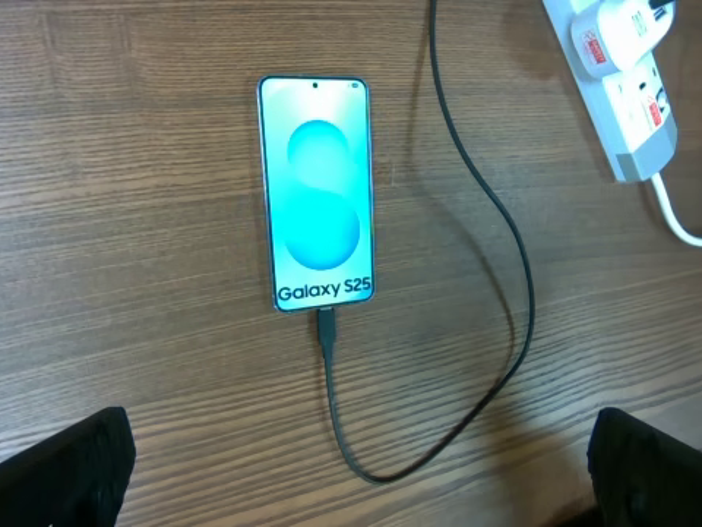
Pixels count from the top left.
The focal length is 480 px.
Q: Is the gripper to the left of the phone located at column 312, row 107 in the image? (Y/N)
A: N
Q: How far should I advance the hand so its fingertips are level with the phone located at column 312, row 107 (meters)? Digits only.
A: 0.234
